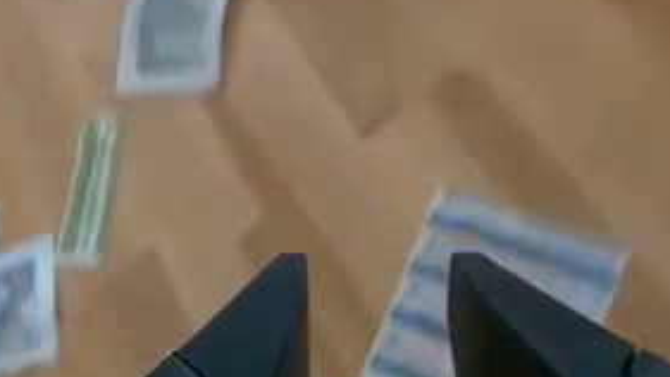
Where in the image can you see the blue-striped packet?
[537, 263]

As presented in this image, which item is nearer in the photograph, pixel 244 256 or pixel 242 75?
pixel 244 256

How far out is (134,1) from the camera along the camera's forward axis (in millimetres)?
323

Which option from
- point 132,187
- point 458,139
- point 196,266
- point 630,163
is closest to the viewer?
point 630,163

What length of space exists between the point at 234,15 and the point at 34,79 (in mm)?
100

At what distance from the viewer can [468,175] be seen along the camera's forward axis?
0.814 ft

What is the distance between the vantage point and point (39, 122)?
1.076 ft

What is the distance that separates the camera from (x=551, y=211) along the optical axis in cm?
23.4

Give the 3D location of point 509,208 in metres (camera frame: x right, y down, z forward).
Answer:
(0.053, 0.006, 0.240)

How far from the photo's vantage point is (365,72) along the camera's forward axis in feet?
0.896

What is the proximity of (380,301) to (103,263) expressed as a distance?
112mm

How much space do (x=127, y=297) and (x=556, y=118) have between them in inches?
6.43

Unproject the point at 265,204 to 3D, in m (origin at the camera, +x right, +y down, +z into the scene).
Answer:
(-0.024, 0.005, 0.274)

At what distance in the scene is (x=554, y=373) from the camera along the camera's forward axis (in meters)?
0.072

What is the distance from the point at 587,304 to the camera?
22.4cm

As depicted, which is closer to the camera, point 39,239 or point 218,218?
point 218,218

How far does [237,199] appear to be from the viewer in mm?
279

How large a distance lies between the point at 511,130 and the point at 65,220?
0.176m
